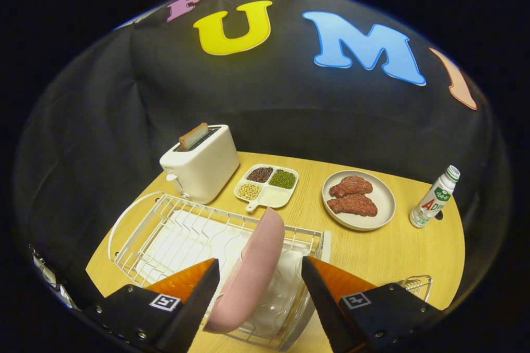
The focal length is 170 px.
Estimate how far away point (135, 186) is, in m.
0.75
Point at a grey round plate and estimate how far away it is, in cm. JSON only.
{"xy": [383, 210], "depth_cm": 34.4}
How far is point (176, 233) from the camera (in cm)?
37.4
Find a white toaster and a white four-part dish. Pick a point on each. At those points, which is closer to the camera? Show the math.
White toaster: pixel (201, 163), depth ≈ 38.3 cm
White four-part dish: pixel (273, 198), depth ≈ 42.4 cm
Compare the depths: 38.3 < 42.4
Answer: white toaster
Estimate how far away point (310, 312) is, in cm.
13.2
